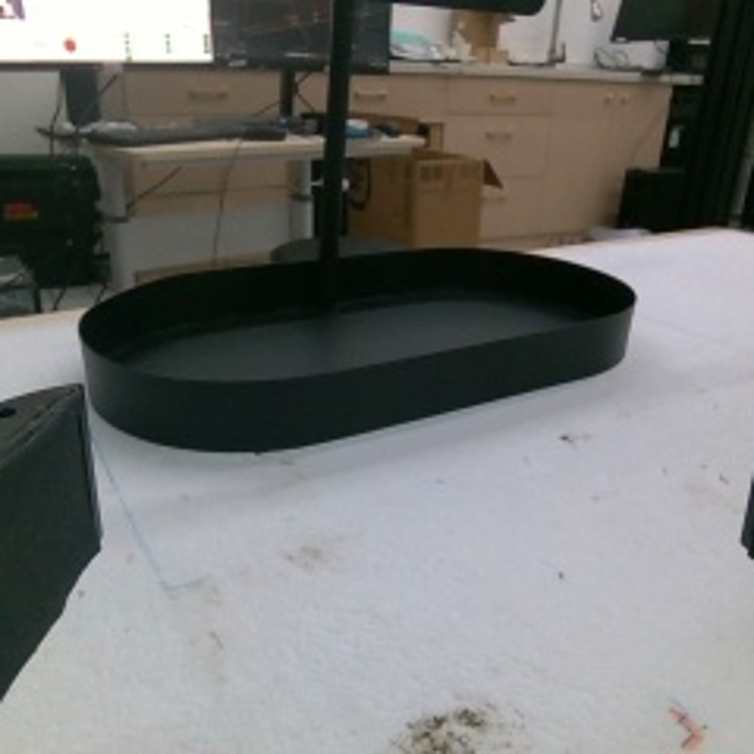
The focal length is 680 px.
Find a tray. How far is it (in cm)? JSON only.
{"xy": [274, 356], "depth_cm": 35.7}
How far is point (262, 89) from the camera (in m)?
2.40
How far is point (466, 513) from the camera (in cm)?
23.3
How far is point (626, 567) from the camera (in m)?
0.21
